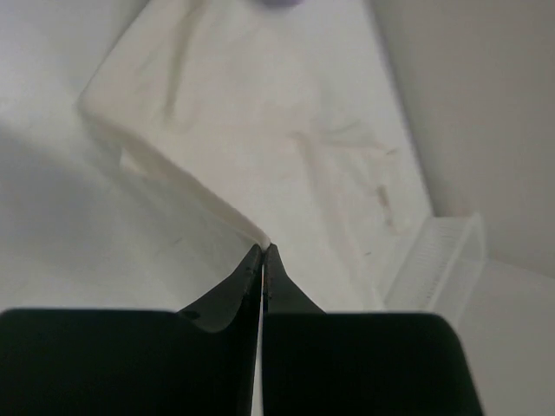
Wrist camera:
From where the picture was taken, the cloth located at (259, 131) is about 38.3cm away.
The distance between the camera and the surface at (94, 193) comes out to 28.1cm.
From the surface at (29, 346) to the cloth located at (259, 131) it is 36.6cm.
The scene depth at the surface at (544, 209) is 64.2cm.
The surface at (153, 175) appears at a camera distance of 31.1cm.
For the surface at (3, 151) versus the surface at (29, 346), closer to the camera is the surface at (29, 346).
